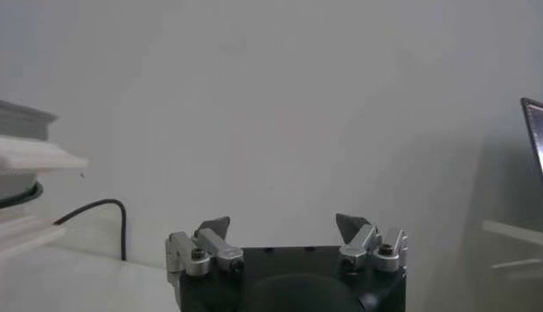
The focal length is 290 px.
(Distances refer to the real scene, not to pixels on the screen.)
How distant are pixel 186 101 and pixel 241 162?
0.470 feet

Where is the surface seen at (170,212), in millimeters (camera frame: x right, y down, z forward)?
(-174, 99, 500)

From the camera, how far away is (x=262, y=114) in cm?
52.0

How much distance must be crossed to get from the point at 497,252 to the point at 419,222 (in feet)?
0.616

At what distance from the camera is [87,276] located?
420 millimetres

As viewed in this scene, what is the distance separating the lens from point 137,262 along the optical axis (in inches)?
19.43

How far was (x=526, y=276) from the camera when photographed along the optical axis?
0.428 m

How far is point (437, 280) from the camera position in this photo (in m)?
0.557

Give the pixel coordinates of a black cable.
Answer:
(108,201)

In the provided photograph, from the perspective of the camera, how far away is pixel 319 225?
20.87 inches

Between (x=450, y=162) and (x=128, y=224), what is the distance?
24.24 inches

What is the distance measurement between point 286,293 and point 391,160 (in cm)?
48.6

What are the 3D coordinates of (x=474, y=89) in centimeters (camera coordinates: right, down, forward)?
(41.1, -13.5, 57.3)

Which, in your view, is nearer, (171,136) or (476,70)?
(171,136)

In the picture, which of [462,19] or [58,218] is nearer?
[58,218]

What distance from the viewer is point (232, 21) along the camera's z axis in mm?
515

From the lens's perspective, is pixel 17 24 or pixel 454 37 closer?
pixel 17 24

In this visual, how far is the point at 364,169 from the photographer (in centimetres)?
54.3
